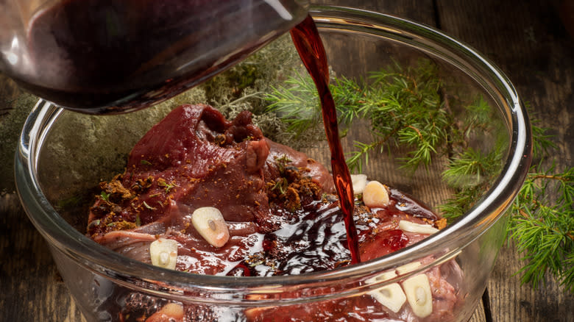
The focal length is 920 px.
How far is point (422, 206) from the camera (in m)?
0.539
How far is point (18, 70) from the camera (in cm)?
36.1
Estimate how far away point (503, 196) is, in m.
0.401
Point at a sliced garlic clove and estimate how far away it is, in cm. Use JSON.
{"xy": [419, 295], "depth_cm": 40.6}
